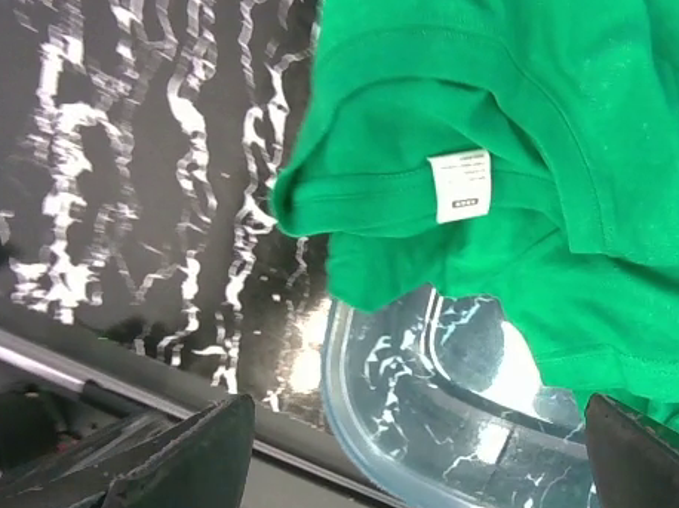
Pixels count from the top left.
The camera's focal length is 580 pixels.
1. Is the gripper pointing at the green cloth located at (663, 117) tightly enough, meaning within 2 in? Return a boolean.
false
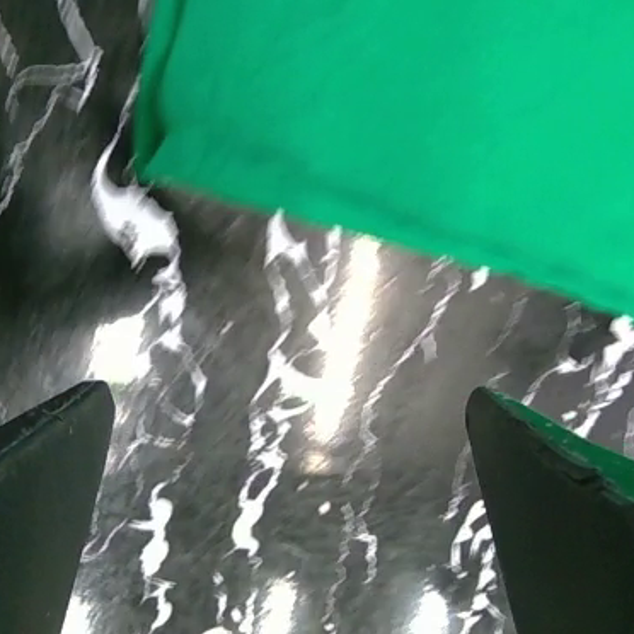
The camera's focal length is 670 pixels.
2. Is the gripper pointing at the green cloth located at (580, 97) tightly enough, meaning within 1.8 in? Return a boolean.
false
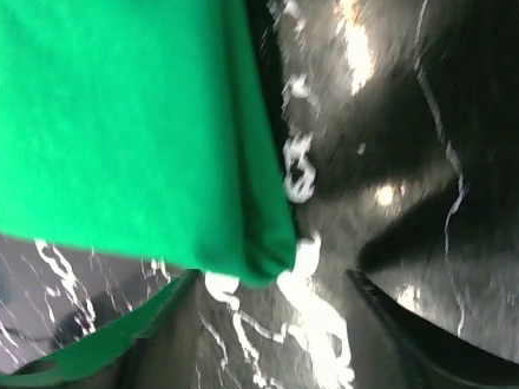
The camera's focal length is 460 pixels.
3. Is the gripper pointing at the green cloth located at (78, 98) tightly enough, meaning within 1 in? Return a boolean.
false
